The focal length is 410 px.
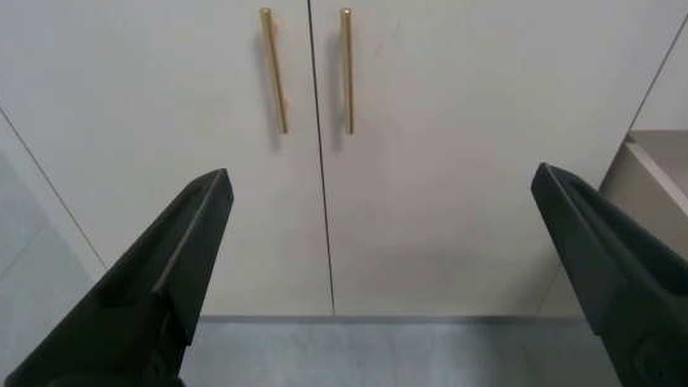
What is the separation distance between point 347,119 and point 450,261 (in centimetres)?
29.2

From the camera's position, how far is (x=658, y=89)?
0.43 meters

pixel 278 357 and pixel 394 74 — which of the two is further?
pixel 278 357

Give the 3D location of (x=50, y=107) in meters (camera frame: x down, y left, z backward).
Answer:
(-0.101, 0.345, -0.485)

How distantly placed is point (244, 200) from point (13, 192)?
0.29 m

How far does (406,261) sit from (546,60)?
13.25 inches

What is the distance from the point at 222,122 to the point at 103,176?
199mm

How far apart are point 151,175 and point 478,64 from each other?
42.2 centimetres

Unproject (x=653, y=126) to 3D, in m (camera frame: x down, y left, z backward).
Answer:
(-0.078, -0.357, -0.456)

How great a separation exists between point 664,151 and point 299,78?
0.44 metres

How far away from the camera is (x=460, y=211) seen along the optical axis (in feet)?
1.80

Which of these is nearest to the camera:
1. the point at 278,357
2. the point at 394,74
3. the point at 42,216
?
the point at 394,74

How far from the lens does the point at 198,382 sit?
0.76 m

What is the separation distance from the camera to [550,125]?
18.11 inches

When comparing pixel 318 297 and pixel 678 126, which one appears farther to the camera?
pixel 318 297

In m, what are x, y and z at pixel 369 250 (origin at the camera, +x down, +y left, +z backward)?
(0.085, -0.039, -0.604)

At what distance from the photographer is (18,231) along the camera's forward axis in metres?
0.53

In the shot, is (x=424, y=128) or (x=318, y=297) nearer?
(x=424, y=128)

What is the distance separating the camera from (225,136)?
0.49 m

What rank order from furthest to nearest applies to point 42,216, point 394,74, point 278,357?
point 278,357 → point 42,216 → point 394,74

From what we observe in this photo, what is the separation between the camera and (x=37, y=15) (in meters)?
0.41

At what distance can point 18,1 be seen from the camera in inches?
16.13

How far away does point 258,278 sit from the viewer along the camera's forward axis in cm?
65.7
